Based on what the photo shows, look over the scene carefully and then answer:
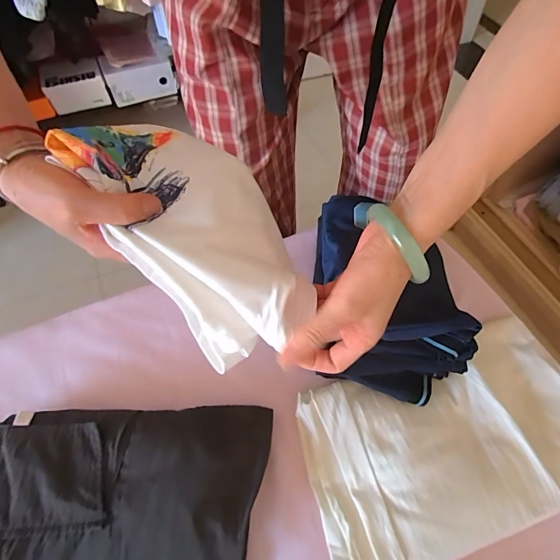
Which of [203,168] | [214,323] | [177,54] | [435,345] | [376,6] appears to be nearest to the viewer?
[214,323]

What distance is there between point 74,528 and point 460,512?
0.344m

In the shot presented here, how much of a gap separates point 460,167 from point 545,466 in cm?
32.6

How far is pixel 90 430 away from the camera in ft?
1.233

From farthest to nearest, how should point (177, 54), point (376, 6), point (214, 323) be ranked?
1. point (177, 54)
2. point (376, 6)
3. point (214, 323)

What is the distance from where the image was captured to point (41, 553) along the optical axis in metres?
0.347

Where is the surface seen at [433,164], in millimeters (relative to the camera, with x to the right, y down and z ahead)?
(110, -82, 260)

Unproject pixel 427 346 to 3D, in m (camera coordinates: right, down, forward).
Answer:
(0.155, 0.069, 0.383)

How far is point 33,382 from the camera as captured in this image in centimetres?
45.8

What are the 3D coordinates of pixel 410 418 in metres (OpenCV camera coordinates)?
(0.140, 0.146, 0.391)

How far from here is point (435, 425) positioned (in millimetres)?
388

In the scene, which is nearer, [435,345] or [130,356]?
[435,345]

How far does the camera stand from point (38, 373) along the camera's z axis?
464mm

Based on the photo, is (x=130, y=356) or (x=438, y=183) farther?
(x=130, y=356)

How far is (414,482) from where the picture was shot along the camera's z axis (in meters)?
0.352

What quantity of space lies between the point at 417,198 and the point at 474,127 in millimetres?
60

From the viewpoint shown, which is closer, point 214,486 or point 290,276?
point 290,276

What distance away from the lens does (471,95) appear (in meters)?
0.257

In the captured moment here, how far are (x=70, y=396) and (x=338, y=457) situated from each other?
0.303m

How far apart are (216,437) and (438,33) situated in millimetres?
540

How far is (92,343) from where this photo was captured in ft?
1.588

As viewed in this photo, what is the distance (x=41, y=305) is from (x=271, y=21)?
35.68 inches

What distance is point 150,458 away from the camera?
0.365 metres
